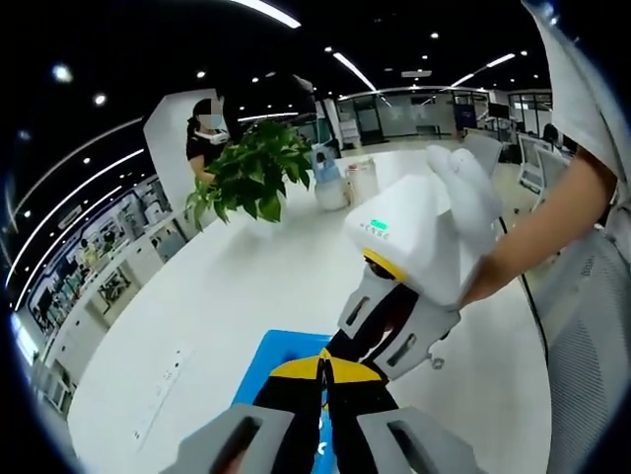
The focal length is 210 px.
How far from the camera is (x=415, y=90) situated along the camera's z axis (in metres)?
4.141

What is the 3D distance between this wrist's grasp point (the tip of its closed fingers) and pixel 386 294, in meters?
0.059

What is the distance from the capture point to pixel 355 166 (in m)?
0.562

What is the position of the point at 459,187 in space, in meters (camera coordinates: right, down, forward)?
(0.059, -0.030, 0.076)

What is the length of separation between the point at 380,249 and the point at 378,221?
0.043ft

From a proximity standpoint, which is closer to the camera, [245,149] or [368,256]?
[368,256]

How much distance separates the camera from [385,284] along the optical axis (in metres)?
0.151

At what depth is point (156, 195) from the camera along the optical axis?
2.918m

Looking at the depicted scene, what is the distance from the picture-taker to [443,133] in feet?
15.001

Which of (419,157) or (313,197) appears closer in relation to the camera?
(313,197)

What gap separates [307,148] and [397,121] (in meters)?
5.916

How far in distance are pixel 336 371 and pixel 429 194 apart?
0.096 metres

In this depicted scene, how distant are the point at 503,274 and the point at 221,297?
0.495 meters

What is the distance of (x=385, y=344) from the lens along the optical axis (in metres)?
0.135

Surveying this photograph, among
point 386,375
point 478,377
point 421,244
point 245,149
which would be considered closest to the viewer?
point 421,244

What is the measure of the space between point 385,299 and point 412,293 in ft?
0.067

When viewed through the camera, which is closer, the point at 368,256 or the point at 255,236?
the point at 368,256

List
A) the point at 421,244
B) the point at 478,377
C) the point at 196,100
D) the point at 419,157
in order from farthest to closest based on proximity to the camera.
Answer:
1. the point at 196,100
2. the point at 419,157
3. the point at 478,377
4. the point at 421,244

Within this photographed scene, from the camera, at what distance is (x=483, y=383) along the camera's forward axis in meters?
0.157

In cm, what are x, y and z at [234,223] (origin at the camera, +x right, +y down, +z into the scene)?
(-40.5, -13.8, 83.8)

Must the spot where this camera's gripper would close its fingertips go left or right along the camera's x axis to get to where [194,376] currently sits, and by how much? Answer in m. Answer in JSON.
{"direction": "left", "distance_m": 0.231}

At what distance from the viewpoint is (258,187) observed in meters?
0.479

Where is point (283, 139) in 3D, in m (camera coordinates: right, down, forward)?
(-0.115, -0.304, 0.481)

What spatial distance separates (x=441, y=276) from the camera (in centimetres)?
8.6

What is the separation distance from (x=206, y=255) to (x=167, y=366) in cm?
44.7

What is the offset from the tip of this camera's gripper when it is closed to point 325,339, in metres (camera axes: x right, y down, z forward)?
(-0.005, 0.038, 0.112)

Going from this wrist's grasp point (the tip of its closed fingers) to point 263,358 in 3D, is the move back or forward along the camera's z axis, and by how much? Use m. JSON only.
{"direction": "forward", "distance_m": 0.116}
